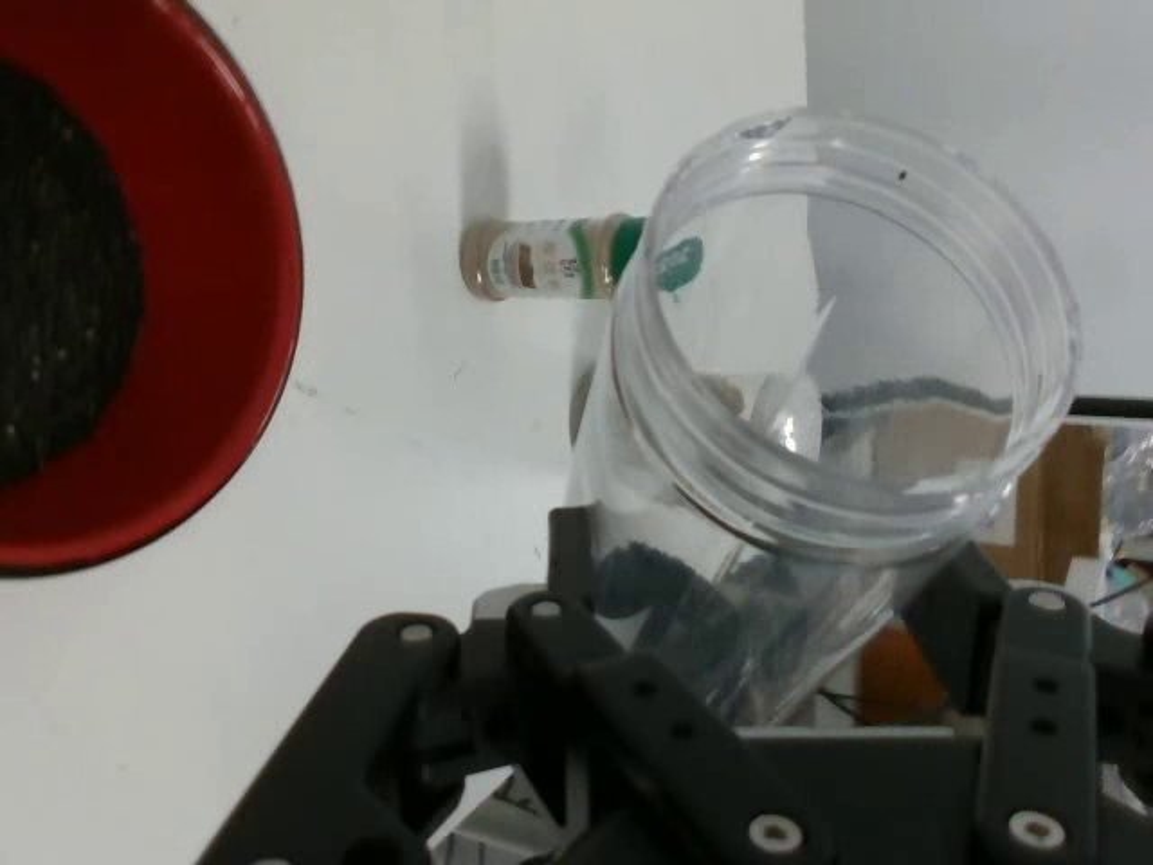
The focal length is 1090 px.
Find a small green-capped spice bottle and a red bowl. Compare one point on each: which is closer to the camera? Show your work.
Small green-capped spice bottle: pixel (562, 256), depth ≈ 45.6 cm
Red bowl: pixel (137, 67), depth ≈ 29.3 cm
Depths: 29.3 < 45.6
Answer: red bowl
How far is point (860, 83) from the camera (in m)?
1.041
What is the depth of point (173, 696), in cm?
36.7
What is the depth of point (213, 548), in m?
0.378
